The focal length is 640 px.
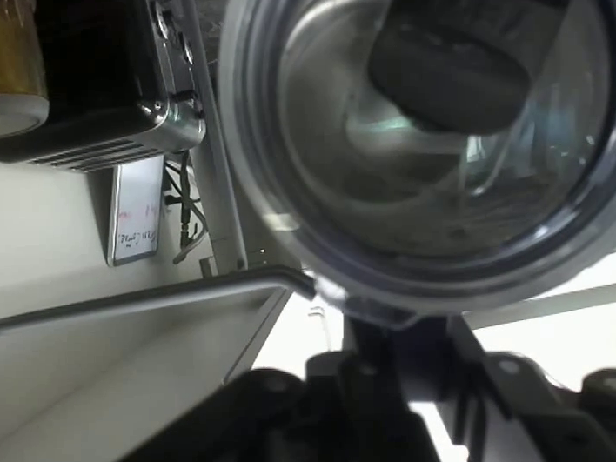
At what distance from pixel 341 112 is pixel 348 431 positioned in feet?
0.19

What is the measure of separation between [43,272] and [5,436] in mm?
248

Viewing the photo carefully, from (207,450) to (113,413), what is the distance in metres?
0.70

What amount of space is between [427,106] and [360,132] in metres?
0.01

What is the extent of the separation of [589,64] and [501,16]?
0.066 ft

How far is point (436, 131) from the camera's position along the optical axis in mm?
119

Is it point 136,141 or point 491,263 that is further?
point 136,141

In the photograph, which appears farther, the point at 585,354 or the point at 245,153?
the point at 585,354

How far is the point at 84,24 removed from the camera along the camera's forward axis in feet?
2.51

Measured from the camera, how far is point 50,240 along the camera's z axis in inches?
36.77

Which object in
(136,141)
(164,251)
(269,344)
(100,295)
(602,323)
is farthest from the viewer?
(602,323)

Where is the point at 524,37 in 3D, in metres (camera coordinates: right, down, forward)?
(0.036, -0.032, 0.109)

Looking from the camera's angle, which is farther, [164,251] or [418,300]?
[164,251]

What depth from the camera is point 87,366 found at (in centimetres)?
96.3

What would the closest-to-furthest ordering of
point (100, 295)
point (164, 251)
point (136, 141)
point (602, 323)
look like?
point (136, 141), point (100, 295), point (164, 251), point (602, 323)

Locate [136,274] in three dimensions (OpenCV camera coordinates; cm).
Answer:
(-34.2, 8.7, 125.6)

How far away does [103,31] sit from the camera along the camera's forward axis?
76.2 centimetres

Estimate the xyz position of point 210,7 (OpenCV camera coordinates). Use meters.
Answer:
(-0.144, -0.329, 0.955)

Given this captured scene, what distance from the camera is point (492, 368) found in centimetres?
12.7

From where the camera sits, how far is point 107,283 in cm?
110.4

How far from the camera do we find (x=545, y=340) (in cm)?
446.6

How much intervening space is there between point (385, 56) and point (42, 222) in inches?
35.61

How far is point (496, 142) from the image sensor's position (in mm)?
120
